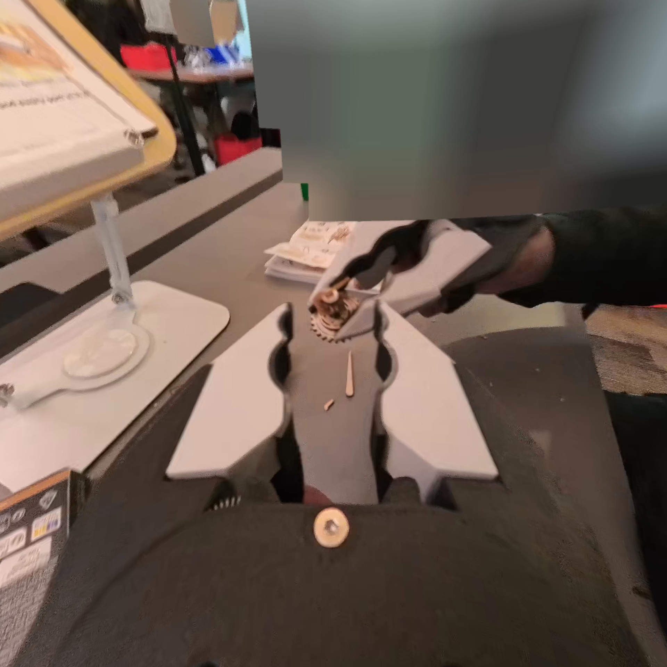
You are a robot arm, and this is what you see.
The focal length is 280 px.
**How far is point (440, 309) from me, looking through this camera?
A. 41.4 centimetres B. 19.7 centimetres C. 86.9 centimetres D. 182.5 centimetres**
B. 19.7 centimetres

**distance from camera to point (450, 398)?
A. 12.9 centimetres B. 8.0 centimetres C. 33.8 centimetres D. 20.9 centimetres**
B. 8.0 centimetres

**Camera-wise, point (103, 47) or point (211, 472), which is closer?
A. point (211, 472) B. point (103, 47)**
A. point (211, 472)

